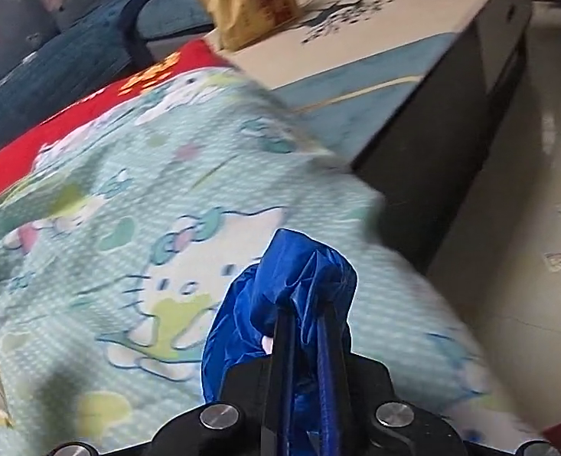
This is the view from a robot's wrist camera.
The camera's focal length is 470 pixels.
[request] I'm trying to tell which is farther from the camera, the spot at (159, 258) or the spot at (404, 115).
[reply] the spot at (404, 115)
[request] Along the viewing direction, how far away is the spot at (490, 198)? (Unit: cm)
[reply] 98.9 centimetres
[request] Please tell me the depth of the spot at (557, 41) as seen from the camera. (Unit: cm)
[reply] 136.2 centimetres
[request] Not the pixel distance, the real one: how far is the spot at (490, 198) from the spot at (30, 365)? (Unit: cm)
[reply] 97.7 centimetres
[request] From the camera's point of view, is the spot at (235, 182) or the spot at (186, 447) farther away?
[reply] the spot at (235, 182)
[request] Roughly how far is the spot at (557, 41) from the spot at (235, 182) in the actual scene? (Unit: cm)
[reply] 158.9 centimetres
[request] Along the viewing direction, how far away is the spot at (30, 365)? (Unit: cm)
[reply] 25.6 centimetres
